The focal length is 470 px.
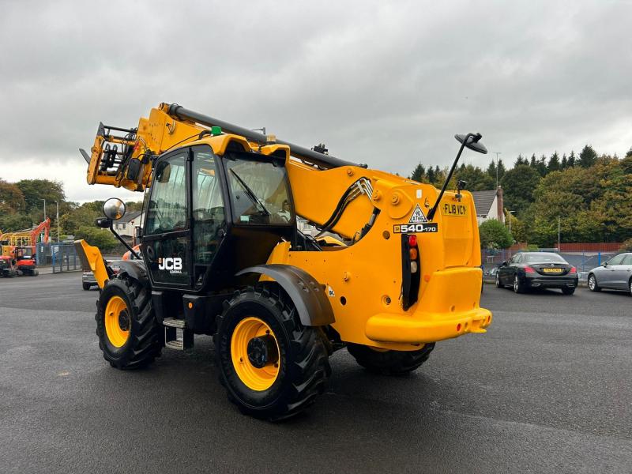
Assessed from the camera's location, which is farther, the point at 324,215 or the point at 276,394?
the point at 324,215

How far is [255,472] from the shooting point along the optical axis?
3418mm

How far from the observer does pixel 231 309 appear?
457cm

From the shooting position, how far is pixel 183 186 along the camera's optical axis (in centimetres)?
528

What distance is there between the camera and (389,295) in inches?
162

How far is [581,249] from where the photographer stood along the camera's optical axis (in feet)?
164

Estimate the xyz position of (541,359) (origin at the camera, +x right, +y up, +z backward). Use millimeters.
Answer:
(3134, -1696, -6598)

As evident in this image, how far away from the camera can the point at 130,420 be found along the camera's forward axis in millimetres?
4395

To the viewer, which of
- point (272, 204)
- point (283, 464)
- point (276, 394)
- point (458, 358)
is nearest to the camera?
point (283, 464)

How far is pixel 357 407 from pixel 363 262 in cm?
153

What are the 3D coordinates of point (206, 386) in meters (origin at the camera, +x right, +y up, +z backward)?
(-1.24, -1.69, -5.37)

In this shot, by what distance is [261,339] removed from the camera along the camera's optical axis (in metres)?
4.51

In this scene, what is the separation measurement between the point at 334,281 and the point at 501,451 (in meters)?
1.94

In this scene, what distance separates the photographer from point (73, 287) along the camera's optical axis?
64.5 feet

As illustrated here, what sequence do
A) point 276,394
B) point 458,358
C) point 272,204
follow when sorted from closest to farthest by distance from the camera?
point 276,394
point 272,204
point 458,358

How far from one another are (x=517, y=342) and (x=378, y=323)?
15.4 feet

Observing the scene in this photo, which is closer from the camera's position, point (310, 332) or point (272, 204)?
point (310, 332)

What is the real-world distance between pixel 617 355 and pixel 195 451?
20.0 ft

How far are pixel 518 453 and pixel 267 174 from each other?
11.6 ft

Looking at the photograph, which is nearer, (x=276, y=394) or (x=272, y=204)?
(x=276, y=394)

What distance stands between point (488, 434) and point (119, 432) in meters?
3.18

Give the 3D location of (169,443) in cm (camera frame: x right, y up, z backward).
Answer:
(-120, -169, -389)

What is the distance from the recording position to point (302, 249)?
17.4 feet
